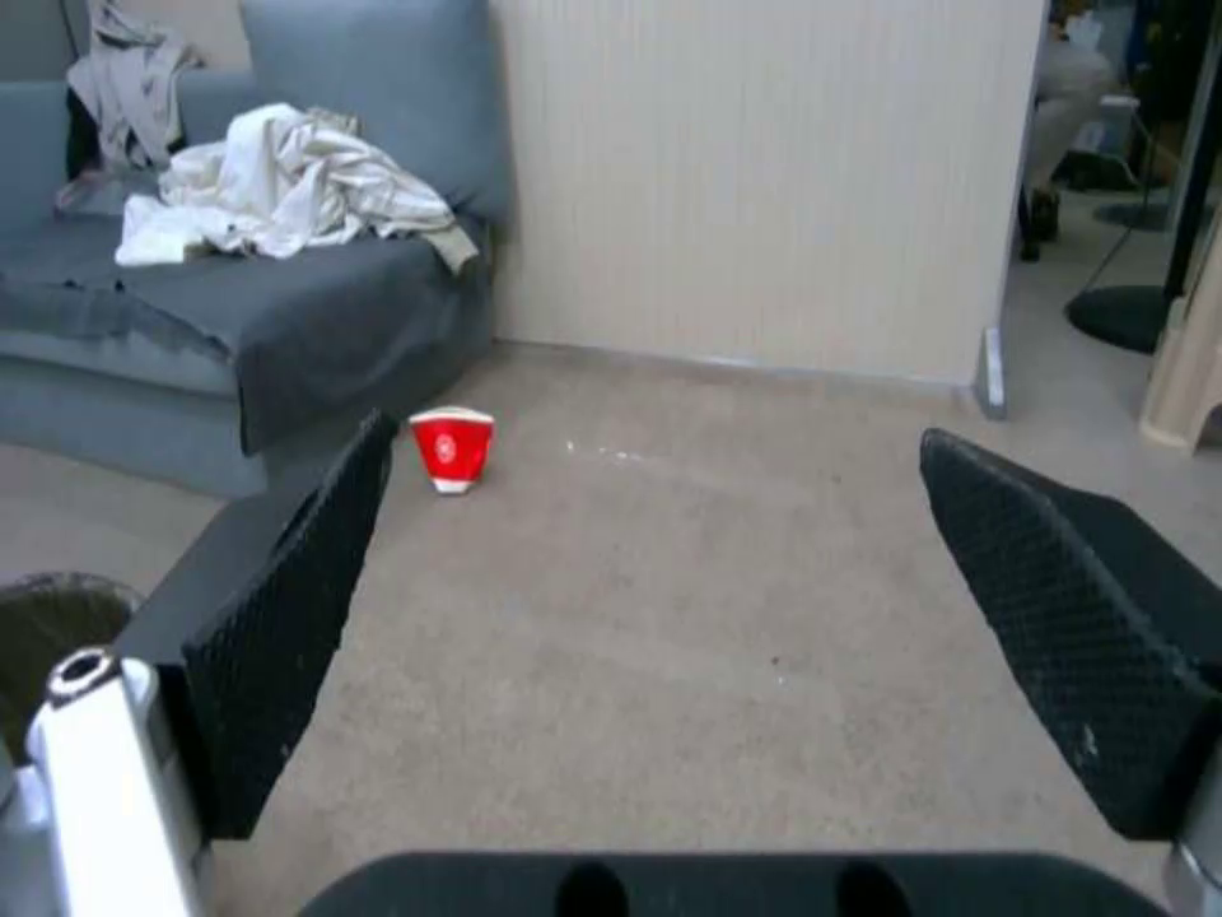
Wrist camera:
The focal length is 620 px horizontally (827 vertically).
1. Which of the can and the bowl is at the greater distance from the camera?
The more distant is the bowl.
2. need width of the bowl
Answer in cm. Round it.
Just about 13 centimeters.
